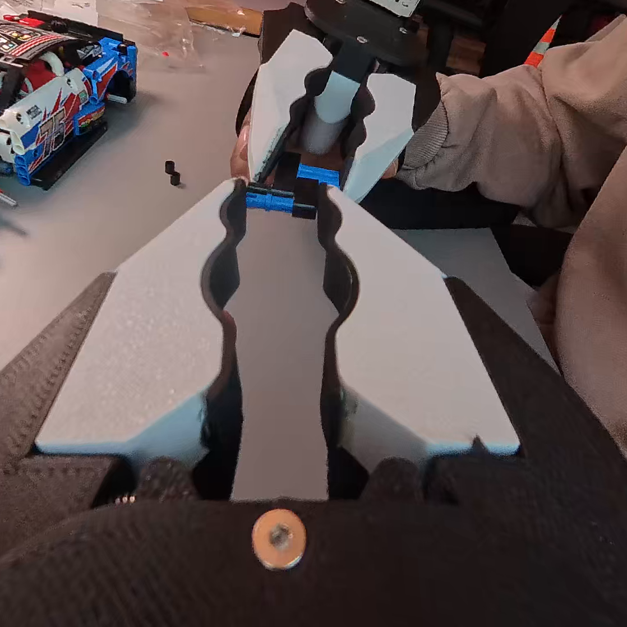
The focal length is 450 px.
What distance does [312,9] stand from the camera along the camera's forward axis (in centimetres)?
21.1

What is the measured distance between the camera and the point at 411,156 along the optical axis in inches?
13.43

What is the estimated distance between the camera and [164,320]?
3.28 inches

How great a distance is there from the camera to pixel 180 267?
9.5cm

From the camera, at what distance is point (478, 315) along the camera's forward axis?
0.089 metres

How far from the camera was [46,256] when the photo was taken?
0.250m

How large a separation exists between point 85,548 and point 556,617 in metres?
0.049

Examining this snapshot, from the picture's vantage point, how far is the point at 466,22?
0.868 metres

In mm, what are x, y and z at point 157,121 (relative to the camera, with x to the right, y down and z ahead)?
(-142, -175, 375)

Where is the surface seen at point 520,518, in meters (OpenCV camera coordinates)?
(0.025, 0.024, 0.063)

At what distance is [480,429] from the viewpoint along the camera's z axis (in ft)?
0.236

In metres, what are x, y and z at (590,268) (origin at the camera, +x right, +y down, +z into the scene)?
(0.184, -0.034, 0.316)

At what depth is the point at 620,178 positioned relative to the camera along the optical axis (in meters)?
0.296
